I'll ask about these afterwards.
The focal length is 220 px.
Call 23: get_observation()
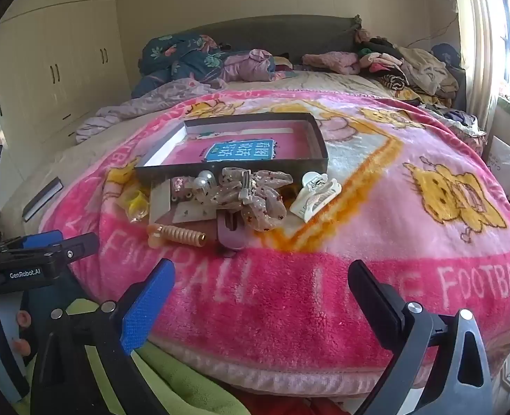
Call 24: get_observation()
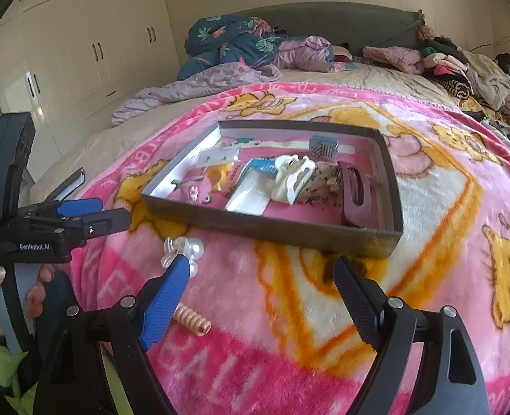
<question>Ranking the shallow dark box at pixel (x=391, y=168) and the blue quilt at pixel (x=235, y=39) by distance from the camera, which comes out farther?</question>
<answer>blue quilt</answer>
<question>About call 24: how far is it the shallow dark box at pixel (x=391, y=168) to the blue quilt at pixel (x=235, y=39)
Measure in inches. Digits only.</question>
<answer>52.8</answer>
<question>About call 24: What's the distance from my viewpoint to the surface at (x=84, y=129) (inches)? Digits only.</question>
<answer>59.1</answer>
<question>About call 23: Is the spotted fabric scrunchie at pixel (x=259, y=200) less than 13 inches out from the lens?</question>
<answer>Yes.</answer>
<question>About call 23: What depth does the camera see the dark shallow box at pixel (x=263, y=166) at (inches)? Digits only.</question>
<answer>11.1</answer>
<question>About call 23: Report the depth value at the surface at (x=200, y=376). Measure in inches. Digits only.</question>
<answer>7.0</answer>
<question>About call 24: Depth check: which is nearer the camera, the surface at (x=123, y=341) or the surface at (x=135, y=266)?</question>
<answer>surface at (x=123, y=341)</answer>
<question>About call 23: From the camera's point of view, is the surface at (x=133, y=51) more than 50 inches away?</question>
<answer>Yes.</answer>
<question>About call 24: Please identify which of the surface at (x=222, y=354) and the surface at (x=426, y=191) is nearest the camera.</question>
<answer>surface at (x=222, y=354)</answer>
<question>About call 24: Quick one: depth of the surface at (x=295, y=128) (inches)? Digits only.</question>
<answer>14.0</answer>
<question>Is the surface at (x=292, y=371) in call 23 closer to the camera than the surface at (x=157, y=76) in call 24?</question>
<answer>Yes.</answer>
